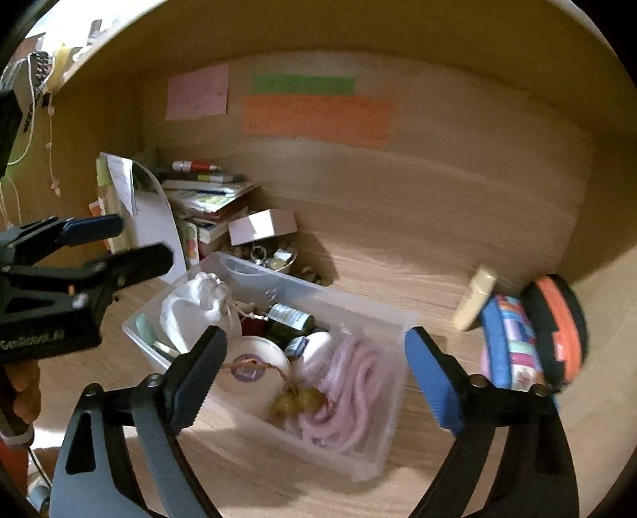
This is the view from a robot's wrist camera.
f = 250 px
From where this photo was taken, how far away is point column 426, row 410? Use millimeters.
About 216 millimeters
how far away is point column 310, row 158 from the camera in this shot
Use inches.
About 12.4 inches
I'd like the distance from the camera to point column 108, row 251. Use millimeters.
About 359 millimeters
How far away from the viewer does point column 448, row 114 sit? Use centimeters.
About 22.3 centimeters
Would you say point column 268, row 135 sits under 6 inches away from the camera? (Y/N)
N
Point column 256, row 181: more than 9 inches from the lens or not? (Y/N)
Y
